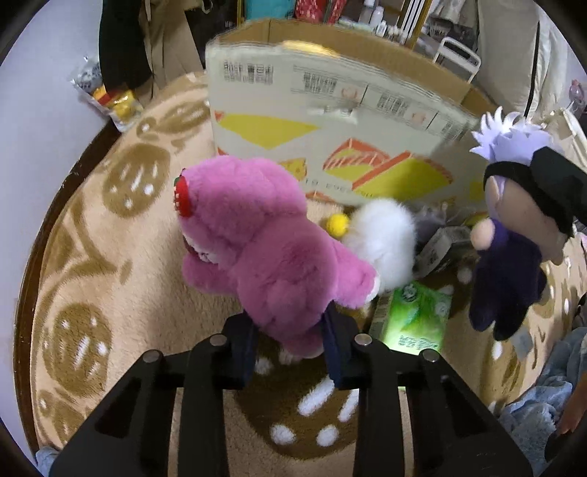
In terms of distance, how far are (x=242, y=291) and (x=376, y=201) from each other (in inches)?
3.85

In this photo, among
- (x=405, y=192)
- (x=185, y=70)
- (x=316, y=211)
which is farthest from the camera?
(x=185, y=70)

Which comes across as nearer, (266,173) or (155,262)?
(266,173)

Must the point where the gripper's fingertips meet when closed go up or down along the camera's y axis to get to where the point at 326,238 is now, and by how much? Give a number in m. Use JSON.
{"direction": "up", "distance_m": 0.035}

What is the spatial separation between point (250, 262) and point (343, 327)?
0.05 metres

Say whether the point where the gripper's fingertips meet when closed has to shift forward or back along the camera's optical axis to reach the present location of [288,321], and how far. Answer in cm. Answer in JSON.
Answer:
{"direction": "back", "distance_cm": 3.9}

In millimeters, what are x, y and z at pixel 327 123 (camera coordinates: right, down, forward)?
(20, -63, 111)

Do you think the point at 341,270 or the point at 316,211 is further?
the point at 316,211

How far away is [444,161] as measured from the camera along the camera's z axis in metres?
0.12

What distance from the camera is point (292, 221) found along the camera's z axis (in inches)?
3.88

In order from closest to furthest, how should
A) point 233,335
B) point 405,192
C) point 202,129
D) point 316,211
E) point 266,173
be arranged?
point 233,335 < point 266,173 < point 405,192 < point 316,211 < point 202,129

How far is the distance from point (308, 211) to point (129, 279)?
155 millimetres

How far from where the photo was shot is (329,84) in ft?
0.29

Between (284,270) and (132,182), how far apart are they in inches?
7.84

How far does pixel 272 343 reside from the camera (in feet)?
0.44

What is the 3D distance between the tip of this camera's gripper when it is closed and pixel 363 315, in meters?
0.06

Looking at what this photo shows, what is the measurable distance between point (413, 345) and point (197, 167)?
0.15 meters

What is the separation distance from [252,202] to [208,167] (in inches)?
0.99

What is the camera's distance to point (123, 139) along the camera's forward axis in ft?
0.72

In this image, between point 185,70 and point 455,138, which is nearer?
point 455,138

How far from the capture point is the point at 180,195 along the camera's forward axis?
0.267 feet

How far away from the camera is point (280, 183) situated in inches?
4.13

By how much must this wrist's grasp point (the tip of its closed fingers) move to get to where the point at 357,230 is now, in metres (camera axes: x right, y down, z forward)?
(0.041, -0.040, 0.002)

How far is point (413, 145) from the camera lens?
112mm

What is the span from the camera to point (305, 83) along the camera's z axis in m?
0.09

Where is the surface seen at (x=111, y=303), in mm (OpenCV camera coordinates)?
(-147, 53, 137)

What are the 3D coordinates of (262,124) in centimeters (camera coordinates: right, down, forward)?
(-1.6, -6.5, 11.6)
